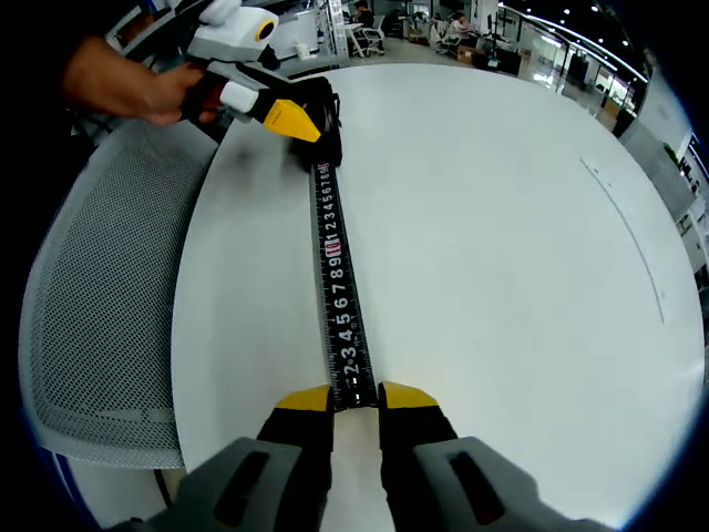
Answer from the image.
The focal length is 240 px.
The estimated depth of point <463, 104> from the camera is two hundred eighty-one millimetres.
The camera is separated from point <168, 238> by two hundred six millimetres.
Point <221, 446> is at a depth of one hundred fourteen millimetres.
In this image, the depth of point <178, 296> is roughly one hundred seventy-one millimetres.
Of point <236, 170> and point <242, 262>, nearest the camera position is point <242, 262>.
